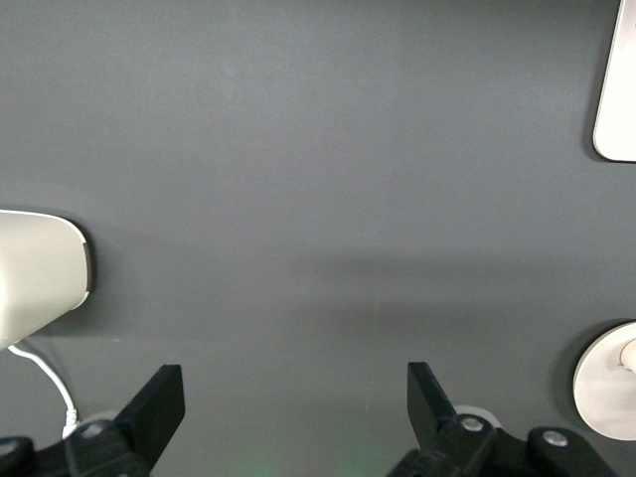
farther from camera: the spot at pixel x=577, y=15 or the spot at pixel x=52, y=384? Looks like the spot at pixel x=52, y=384.
